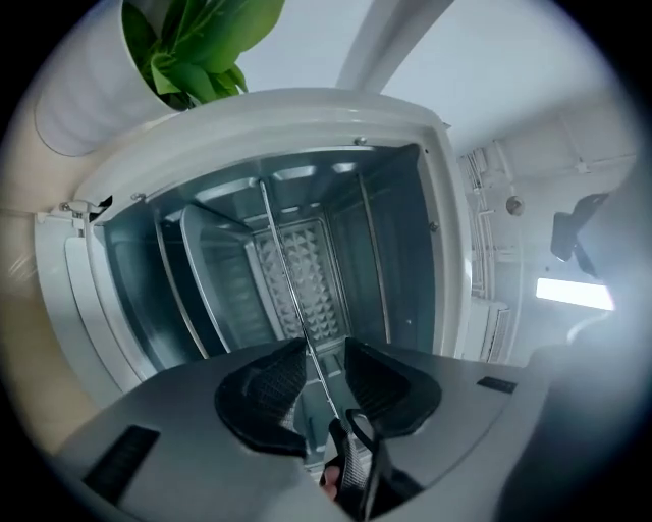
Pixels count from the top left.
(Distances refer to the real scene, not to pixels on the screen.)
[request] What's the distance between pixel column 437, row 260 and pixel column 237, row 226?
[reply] Around 20.9 centimetres.
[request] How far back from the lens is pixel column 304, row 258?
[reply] Its depth is about 31.8 centimetres.
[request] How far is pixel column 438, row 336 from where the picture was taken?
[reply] Roughly 10.7 centimetres.
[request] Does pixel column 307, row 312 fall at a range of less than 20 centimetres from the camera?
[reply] no
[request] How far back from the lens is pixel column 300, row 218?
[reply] Depth: 28.6 centimetres.
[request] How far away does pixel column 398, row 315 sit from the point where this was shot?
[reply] Maybe 15.2 centimetres.
